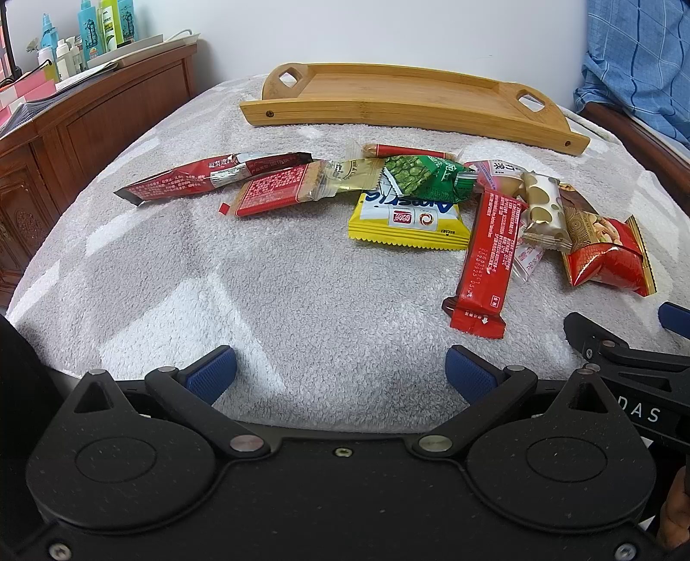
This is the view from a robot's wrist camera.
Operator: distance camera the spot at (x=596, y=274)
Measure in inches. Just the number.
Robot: 6.2
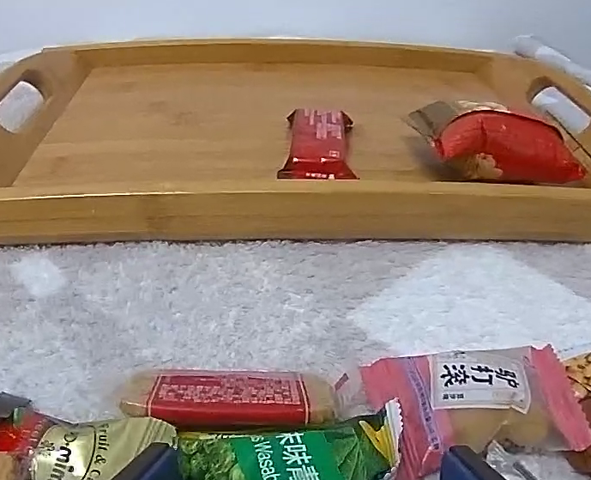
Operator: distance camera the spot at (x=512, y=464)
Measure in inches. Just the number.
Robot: 7.1
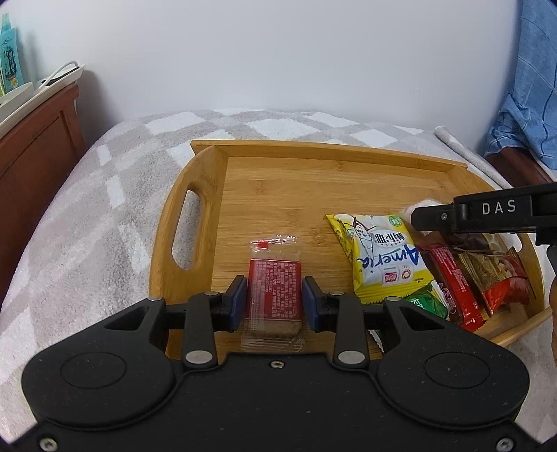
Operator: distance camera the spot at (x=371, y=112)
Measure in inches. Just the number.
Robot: 19.3
